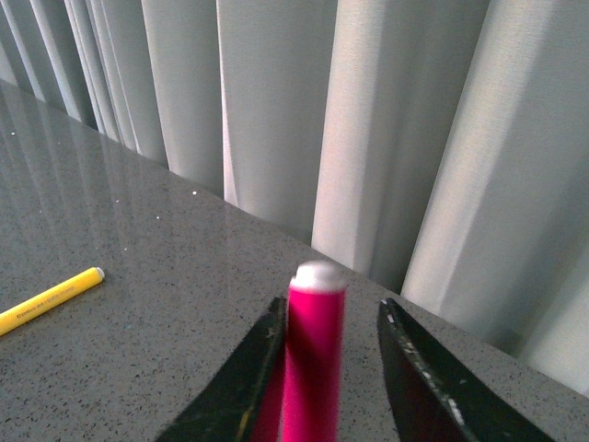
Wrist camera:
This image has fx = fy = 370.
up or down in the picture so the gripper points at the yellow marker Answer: down
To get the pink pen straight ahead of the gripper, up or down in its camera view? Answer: up
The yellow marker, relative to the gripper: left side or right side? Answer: left
